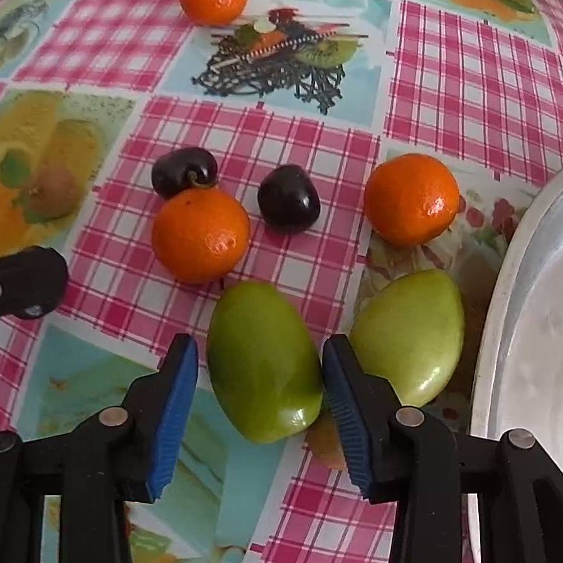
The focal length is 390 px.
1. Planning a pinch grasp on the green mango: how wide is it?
Around 0.035m
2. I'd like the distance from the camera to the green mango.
Around 0.110m
